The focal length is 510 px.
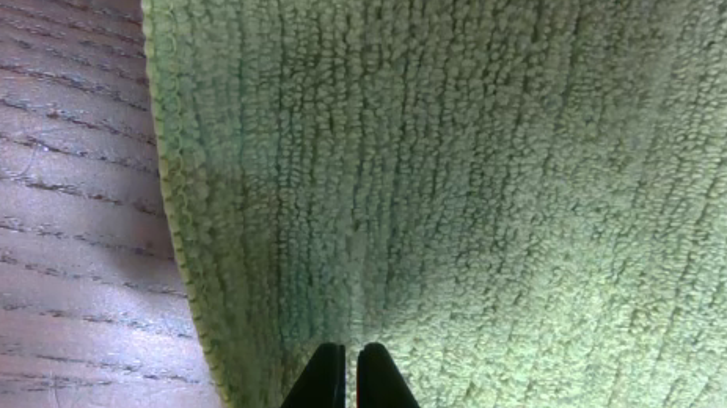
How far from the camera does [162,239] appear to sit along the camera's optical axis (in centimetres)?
9.1

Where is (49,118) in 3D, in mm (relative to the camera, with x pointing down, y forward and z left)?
(-14, 79, 50)

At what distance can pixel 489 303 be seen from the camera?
107 millimetres

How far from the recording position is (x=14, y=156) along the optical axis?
8.0 centimetres

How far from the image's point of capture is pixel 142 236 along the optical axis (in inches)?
3.55

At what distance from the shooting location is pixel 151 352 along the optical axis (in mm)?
100

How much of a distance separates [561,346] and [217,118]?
3.49 inches

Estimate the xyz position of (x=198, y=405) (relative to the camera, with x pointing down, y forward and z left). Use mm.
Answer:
(43, 107, 35)

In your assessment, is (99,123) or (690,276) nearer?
(99,123)

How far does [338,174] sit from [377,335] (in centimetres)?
3.6

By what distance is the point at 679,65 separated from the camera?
0.094 m

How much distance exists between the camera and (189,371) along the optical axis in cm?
10.3

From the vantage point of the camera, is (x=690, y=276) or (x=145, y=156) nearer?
(x=145, y=156)

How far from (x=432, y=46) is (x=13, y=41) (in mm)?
65

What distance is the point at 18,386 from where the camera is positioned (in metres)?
0.096

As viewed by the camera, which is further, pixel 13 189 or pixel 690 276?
pixel 690 276

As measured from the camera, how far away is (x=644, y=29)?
0.294 feet

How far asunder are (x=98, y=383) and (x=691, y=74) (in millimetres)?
128

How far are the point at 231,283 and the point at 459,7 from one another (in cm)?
6.1

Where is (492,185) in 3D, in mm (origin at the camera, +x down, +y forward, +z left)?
(-3, 97, -24)

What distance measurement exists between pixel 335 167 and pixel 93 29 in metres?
0.043
